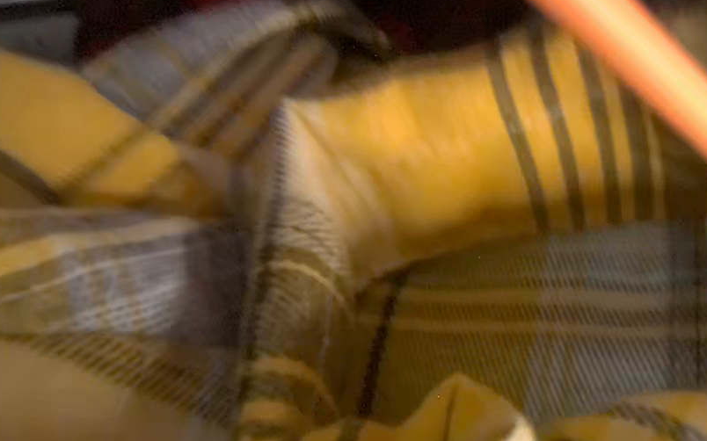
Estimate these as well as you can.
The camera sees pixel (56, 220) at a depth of 11.6 cm.
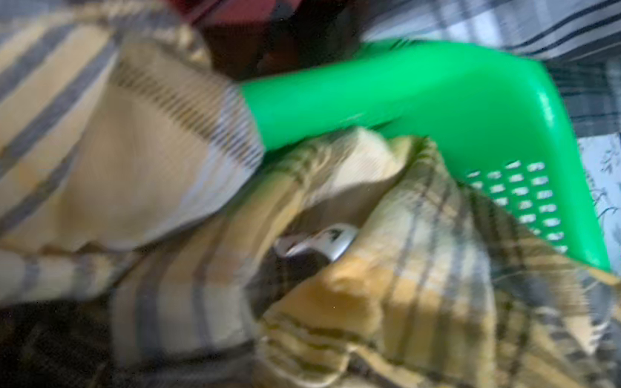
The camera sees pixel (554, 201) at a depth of 25.4 cm.
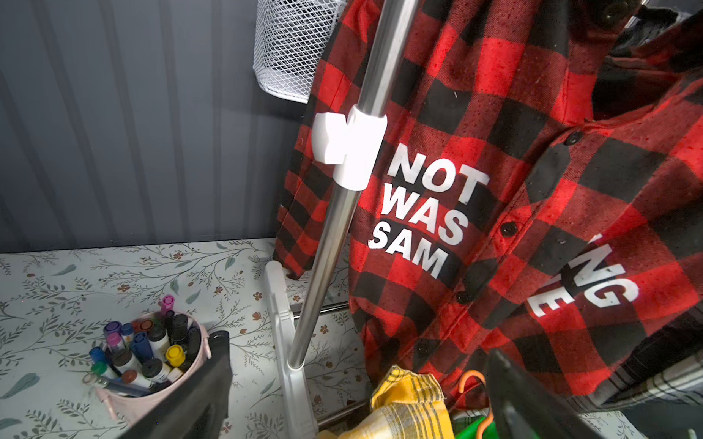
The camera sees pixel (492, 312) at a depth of 24.6 cm.
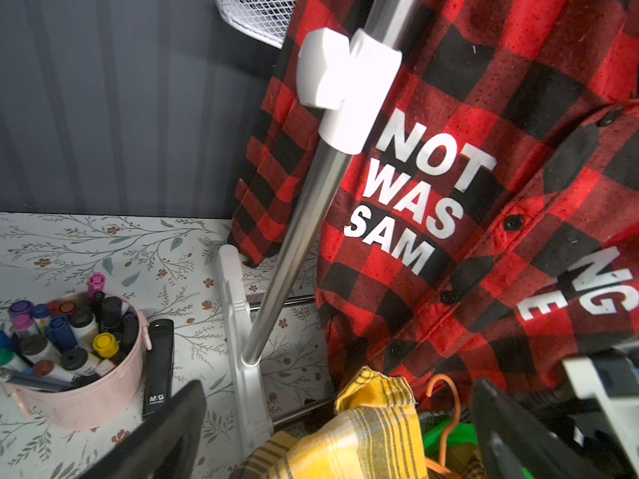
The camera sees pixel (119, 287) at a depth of 41.1 cm.
